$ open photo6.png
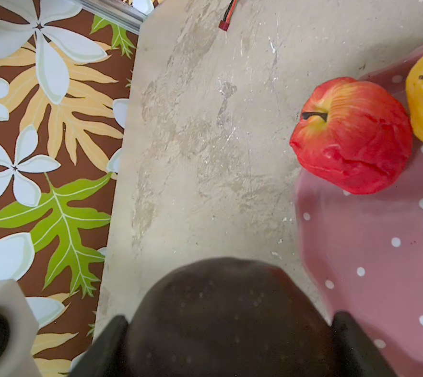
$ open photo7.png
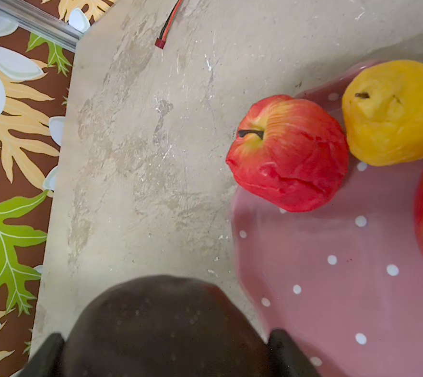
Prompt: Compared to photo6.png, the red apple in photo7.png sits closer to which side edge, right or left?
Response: left

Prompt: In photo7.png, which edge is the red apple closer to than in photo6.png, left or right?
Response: left

